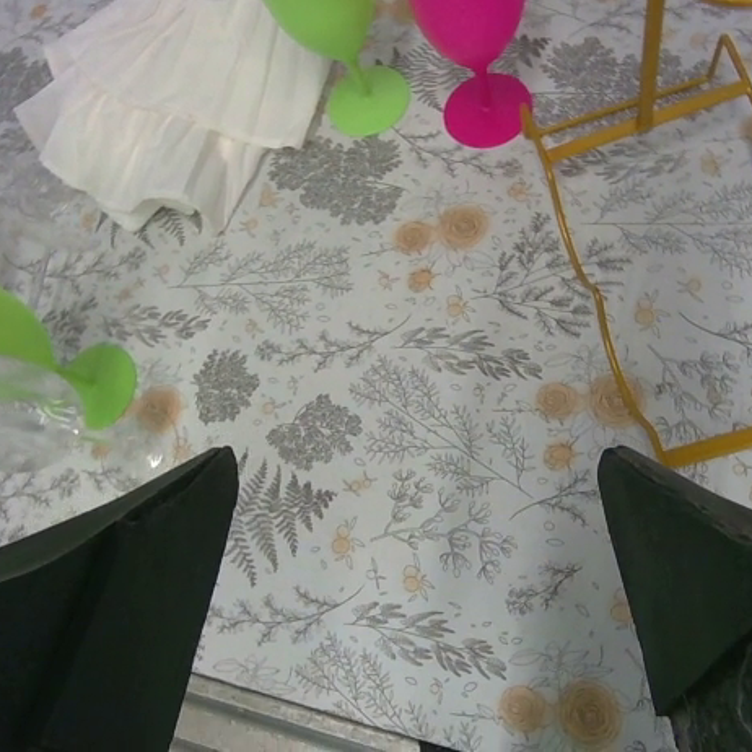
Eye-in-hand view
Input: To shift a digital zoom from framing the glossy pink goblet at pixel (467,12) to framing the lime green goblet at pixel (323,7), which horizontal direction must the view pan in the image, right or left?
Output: Left
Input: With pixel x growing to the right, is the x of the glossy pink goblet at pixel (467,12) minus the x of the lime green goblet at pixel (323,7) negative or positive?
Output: Positive
